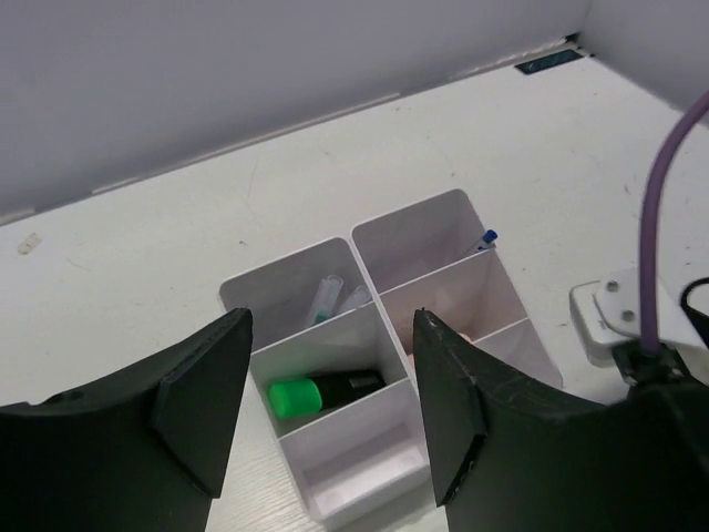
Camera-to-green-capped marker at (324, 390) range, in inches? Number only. 12.5
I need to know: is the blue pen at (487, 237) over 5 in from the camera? yes
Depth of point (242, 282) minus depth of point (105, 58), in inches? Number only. -6.9
